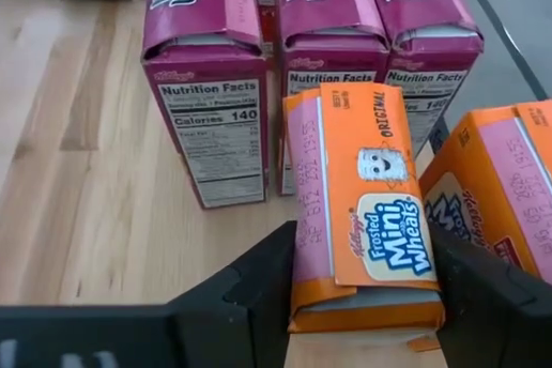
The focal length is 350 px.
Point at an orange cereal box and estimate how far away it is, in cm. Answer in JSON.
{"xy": [366, 286], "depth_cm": 7.7}
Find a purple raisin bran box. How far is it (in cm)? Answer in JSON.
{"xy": [201, 59], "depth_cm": 12.2}
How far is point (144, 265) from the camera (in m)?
0.34
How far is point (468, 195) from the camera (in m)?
0.13
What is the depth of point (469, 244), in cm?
8.7
